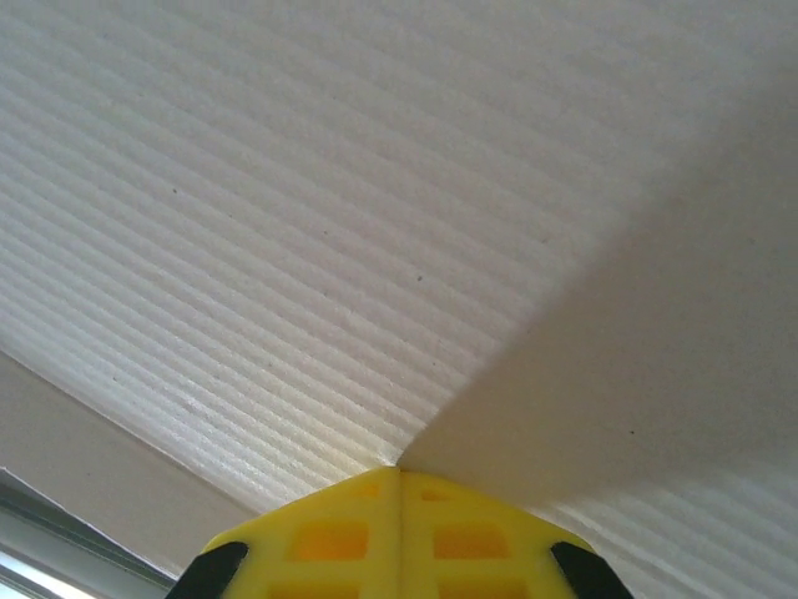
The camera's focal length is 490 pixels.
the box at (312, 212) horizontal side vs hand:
left
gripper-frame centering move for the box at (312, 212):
1.4 cm to the left, 5.2 cm up
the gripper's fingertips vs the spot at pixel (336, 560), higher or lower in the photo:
higher
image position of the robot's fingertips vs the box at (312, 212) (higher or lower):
lower
